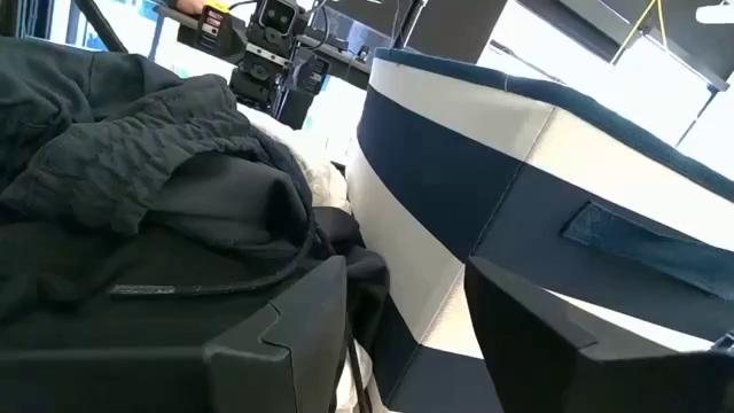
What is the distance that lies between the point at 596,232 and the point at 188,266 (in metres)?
0.24

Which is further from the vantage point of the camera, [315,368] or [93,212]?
[93,212]

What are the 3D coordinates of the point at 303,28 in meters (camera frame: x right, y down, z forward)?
(-0.100, -0.262, 0.540)

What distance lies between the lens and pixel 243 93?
2.169 ft

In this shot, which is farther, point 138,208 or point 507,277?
point 138,208

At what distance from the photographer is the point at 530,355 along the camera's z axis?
72 millimetres

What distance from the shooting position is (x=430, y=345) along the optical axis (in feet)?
0.76

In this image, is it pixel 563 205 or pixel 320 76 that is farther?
pixel 320 76

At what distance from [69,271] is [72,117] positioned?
0.12 meters

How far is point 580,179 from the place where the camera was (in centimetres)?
18.3

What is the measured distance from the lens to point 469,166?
0.21 meters

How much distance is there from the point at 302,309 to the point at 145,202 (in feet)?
0.65

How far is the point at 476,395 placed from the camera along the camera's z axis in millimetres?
249

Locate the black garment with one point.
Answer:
(150,196)

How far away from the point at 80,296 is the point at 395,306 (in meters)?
0.18

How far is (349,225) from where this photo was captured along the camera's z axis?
33.2cm

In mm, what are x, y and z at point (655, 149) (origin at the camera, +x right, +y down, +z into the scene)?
(142, -29, 184)

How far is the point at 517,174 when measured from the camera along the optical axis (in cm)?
18.2
